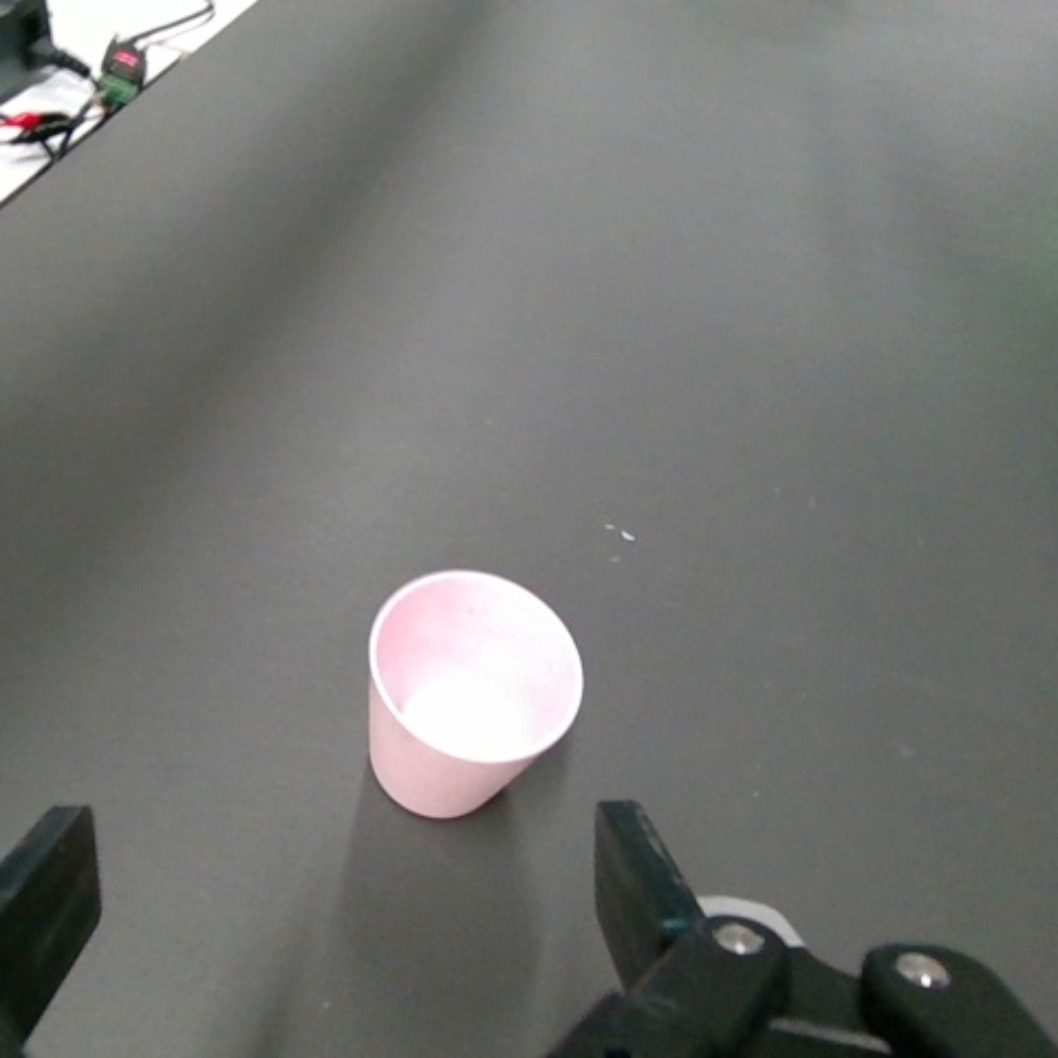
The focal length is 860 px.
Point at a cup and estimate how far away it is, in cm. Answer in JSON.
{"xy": [470, 715], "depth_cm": 36.3}
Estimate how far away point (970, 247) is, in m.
0.737
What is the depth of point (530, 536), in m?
0.448
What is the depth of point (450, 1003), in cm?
30.4
